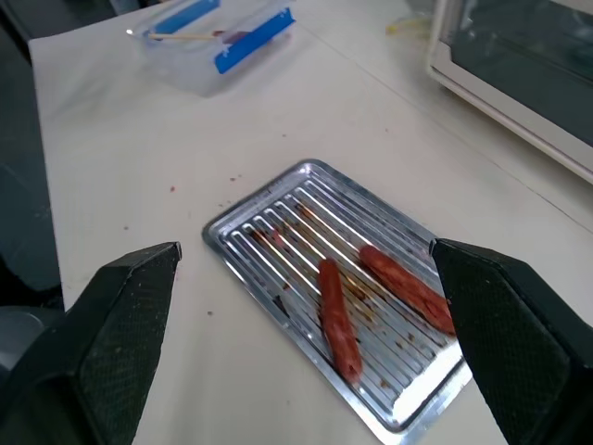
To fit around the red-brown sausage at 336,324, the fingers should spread 1.9 centimeters.
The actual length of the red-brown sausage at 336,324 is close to 9.1 centimeters.
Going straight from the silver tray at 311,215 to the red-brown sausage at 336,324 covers 10.9 centimeters.
